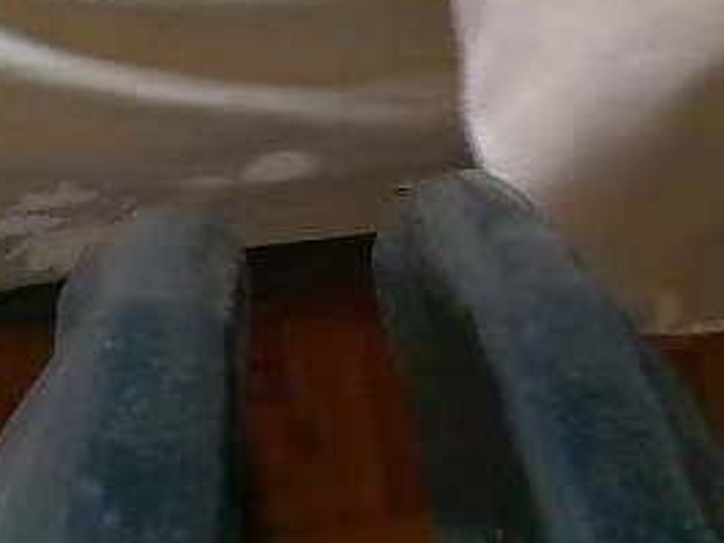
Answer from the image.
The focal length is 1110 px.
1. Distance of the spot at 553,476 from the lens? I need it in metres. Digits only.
0.063
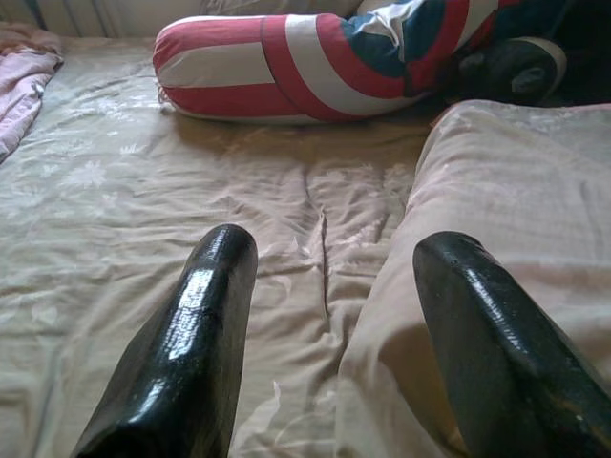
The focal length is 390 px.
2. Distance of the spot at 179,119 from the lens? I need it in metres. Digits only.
0.847
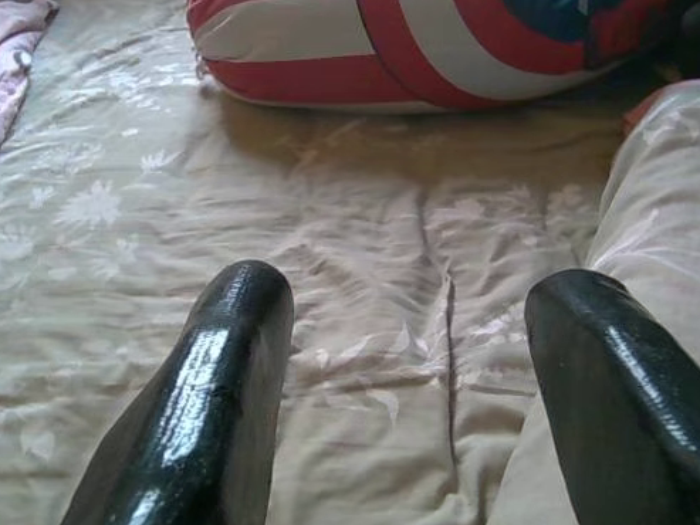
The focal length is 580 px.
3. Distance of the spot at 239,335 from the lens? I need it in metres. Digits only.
0.074
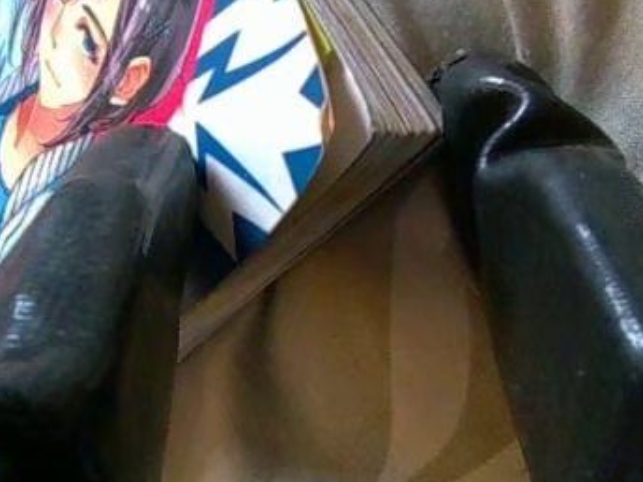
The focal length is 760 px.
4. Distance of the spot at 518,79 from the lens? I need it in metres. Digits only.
0.089
